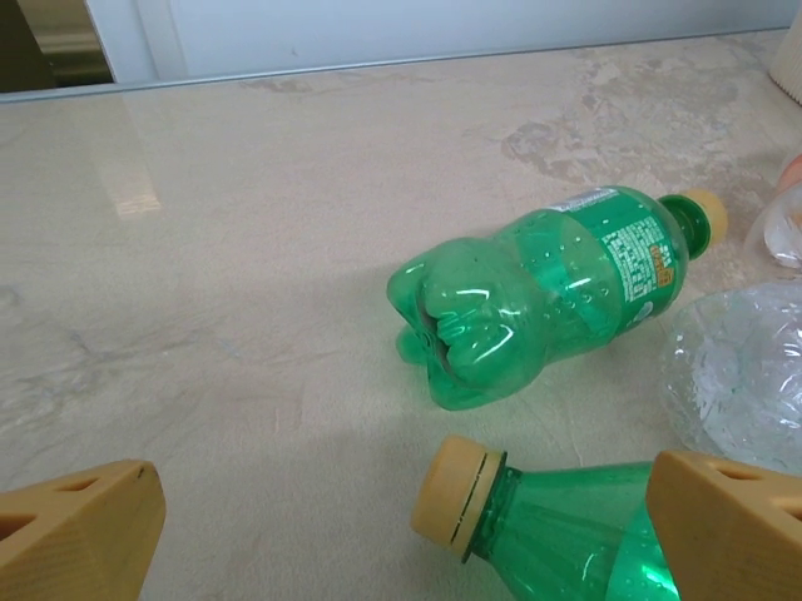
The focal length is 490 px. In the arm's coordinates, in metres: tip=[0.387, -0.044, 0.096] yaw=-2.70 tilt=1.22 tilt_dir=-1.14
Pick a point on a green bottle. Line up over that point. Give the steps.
Green bottle: pixel (552, 294)
Going straight down, the gripper lands at: (389, 584)
Error right in the picture ~ 0.053 m
Error up in the picture ~ 0.077 m
Picture right, in the arm's axes = (cos(yaw), sin(yaw)) = (cos(-2.70), sin(-2.70)) = (-0.904, -0.427)
Picture up, in the arm's axes = (-sin(yaw), cos(yaw)) = (0.427, -0.904)
Move = error right * picture right + error up * picture up = 0.053 * (-0.904, -0.427) + 0.077 * (0.427, -0.904) = (-0.015, -0.092) m
New position = tip + move = (0.387, -0.044) + (-0.015, -0.092) = (0.372, -0.136) m
Distance to move = sqrt((-0.015)**2 + (-0.092)**2) = 0.093 m
Lined up already (within 0.02 m)? 0.093 >= 0.02, so no
